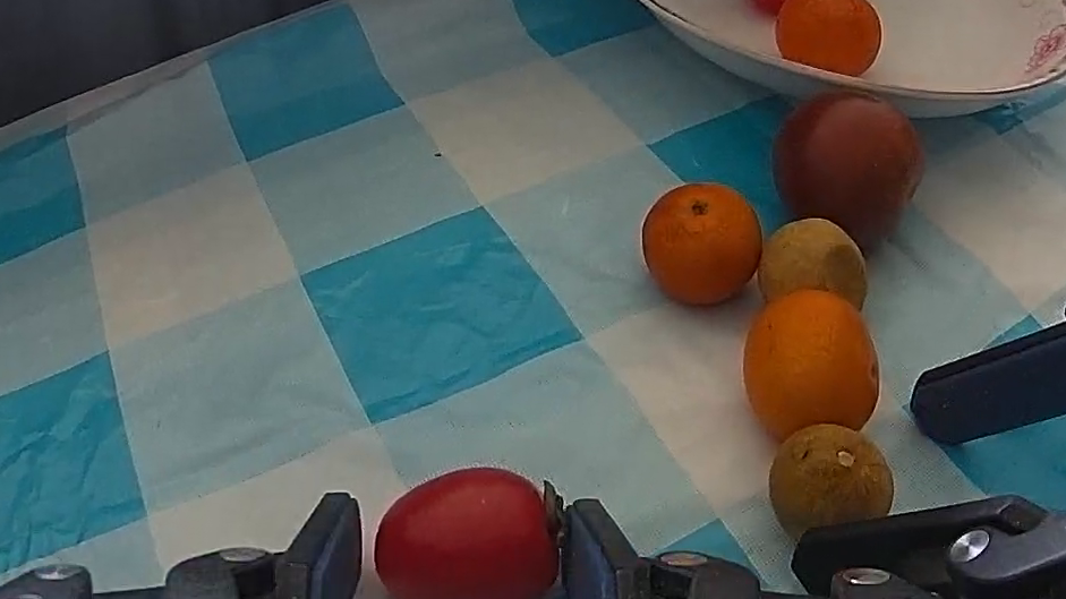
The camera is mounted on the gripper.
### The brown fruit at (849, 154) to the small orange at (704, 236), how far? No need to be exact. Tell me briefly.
About 5 centimetres.

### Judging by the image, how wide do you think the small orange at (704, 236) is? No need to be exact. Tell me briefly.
I'd say 3 centimetres.

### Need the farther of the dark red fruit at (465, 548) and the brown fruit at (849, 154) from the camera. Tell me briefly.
It's the brown fruit.

